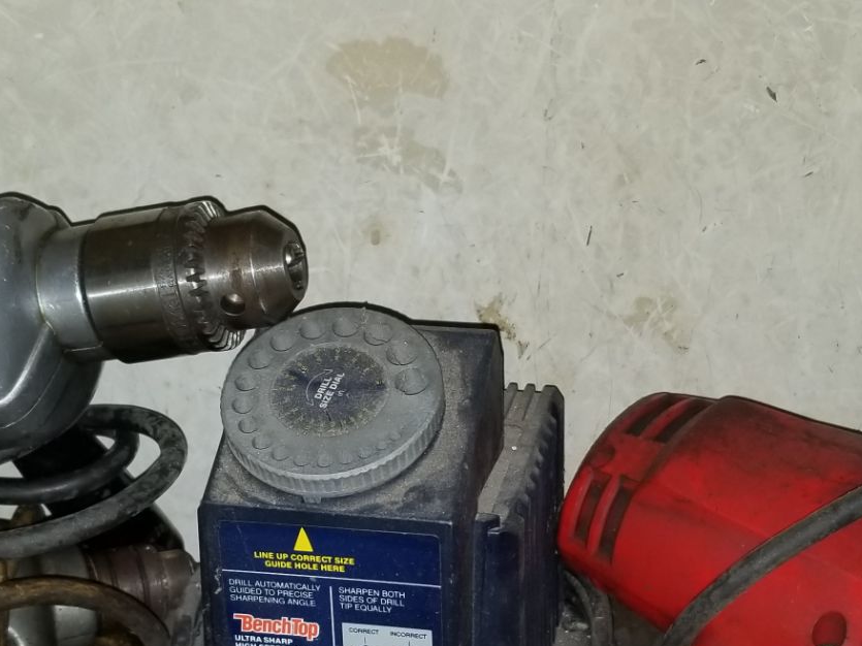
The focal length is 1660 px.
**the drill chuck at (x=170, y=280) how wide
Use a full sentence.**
For the drill chuck at (x=170, y=280), the width is 45 mm.

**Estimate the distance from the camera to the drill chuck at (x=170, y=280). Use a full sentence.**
The range from the camera to the drill chuck at (x=170, y=280) is 503 mm.

